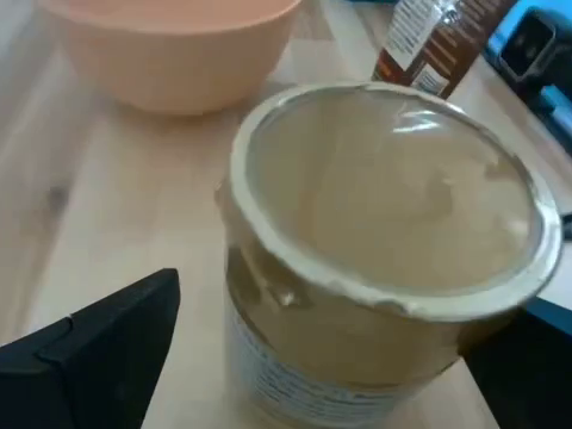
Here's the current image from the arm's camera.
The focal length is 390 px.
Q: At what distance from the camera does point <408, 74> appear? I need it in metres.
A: Somewhere near 0.221 m.
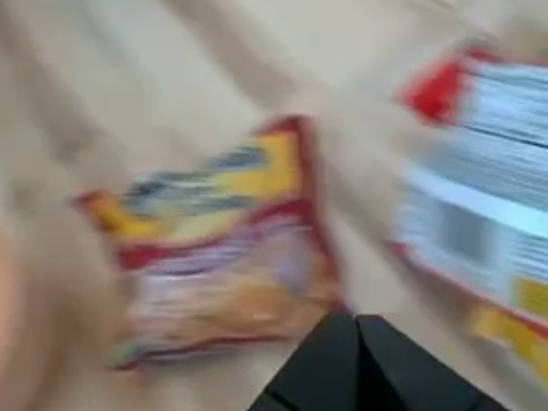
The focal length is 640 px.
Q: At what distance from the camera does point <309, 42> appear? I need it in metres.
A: Somewhere near 0.421 m.
